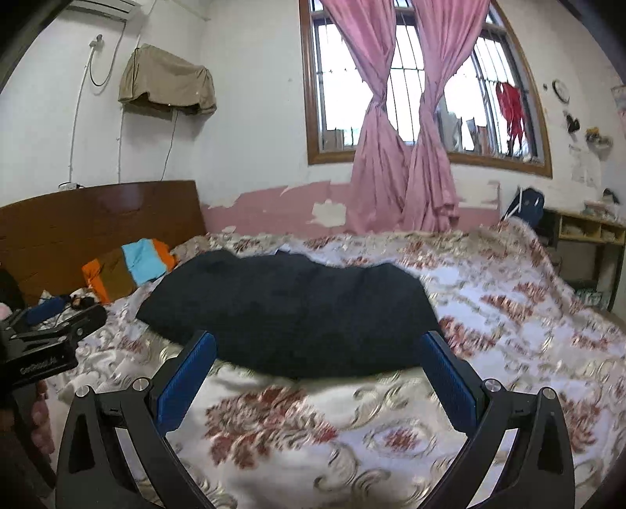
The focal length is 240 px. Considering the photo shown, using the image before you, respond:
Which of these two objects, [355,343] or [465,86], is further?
[465,86]

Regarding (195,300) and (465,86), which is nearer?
(195,300)

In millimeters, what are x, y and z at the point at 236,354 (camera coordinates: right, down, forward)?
(-113, 129, 312)

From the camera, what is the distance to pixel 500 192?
1151 mm

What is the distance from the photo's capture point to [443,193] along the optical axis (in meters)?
1.185

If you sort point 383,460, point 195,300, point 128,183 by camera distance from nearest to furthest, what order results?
point 383,460 < point 195,300 < point 128,183

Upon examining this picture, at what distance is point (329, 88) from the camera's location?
4.207 ft

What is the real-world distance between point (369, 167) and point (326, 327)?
1208 millimetres

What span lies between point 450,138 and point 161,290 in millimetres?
1602

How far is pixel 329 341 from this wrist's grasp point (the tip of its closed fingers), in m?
0.184

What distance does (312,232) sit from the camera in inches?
60.92

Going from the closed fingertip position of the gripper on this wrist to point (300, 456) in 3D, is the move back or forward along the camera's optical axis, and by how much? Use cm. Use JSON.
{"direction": "forward", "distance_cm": 6.0}

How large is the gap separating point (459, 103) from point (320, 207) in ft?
3.912

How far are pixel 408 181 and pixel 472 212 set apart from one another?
1.513ft

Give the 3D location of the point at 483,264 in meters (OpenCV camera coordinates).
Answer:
(0.695, 0.006, 0.827)

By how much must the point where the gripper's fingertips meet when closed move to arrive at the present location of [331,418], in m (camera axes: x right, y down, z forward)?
(0.016, 0.146, 0.111)

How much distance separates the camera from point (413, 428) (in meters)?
0.206

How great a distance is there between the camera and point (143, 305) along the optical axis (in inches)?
14.20

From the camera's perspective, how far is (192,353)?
8.8 cm

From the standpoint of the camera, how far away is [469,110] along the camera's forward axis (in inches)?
42.92

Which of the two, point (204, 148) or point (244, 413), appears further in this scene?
point (204, 148)

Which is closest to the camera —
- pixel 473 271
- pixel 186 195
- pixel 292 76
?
pixel 473 271

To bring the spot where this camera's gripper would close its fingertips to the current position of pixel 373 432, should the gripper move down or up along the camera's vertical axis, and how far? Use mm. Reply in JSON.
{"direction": "down", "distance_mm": 149}

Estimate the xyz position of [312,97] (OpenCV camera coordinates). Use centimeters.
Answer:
(-3.1, -107.1, 129.0)

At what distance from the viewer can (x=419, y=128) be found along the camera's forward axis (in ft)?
3.924

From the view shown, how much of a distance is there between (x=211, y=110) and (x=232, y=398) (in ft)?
6.197
